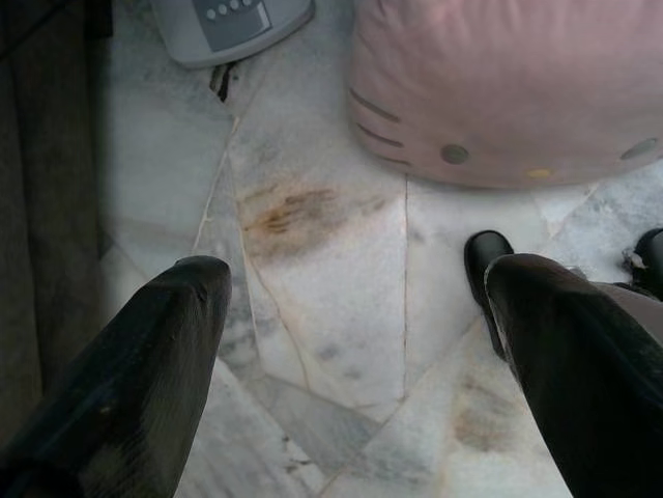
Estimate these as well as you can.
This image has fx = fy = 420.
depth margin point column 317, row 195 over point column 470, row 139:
22.0 cm.
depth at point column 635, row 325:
6.5 cm.
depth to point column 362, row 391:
62.8 cm.
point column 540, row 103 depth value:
34.8 cm.
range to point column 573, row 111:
35.1 cm.
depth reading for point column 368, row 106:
46.6 cm.
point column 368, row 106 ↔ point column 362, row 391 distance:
40.4 cm.
